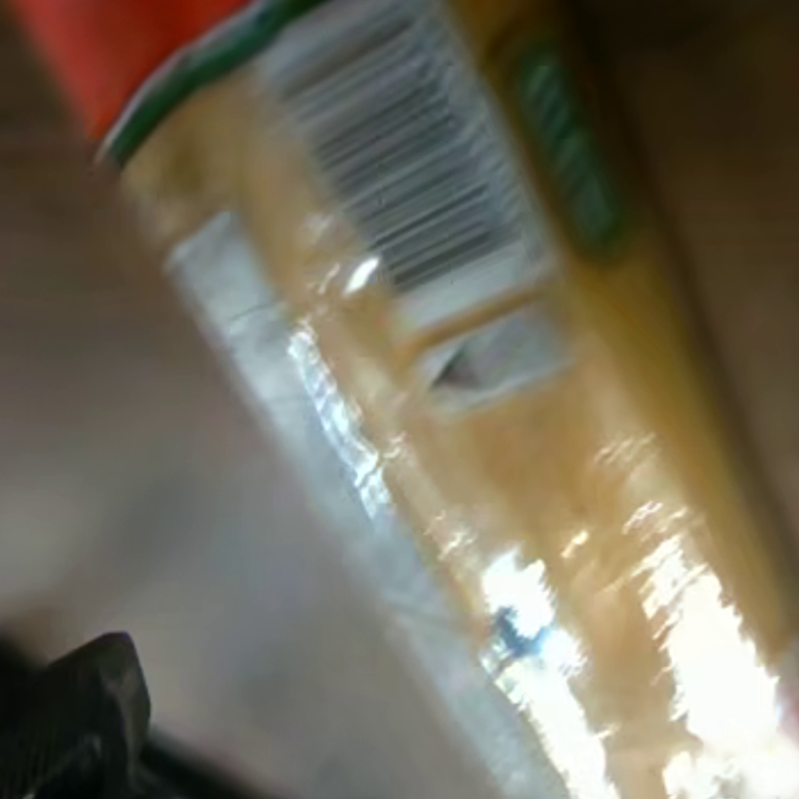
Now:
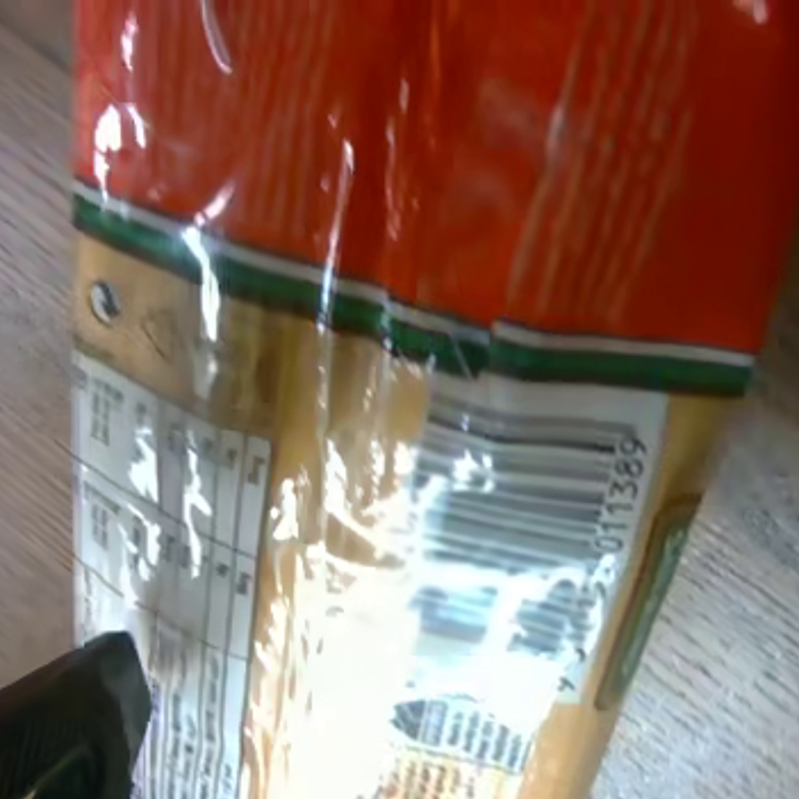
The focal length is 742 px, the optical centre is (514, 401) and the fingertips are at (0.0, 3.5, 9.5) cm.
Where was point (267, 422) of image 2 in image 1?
[222, 197]
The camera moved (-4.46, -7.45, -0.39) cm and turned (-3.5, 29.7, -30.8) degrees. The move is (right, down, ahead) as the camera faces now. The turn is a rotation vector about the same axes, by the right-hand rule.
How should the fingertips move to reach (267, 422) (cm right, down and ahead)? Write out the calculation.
In image 1: (222, 197)
Lens distortion: small
With the camera's turn undone = (222, 197) rotated by (3.5, -29.7, 30.8) degrees = (-128, -247)
Disparity in y = -247 - 422 = -669 px
Pixels from centre = -247 - 401 = -648 px
Depth = (focal length * move down - pixels from centre * move ahead) / disparity = (742 * (-7.45) - (-648) * (-0.39)) / (-669) = (-5527.9 - 252.72) / (-669) = -5780.62 / (-669) = 8.6 cm
Right of the camera = (x - centre x) * depth / focal length = (267 - 514) * 8.6 / 742 = -2.9 cm
Down from the camera = (y - centre y) * depth / focal length = (422 - 401) * 8.6 / 742 = 0.2 cm
From the fingertips = (right, down, depth) - fingertips = (-2.9, 0.2, 8.6) - (0.0, 3.5, 9.5) = (-2.9, -3.3, -0.9) cm
Between the fingers? no
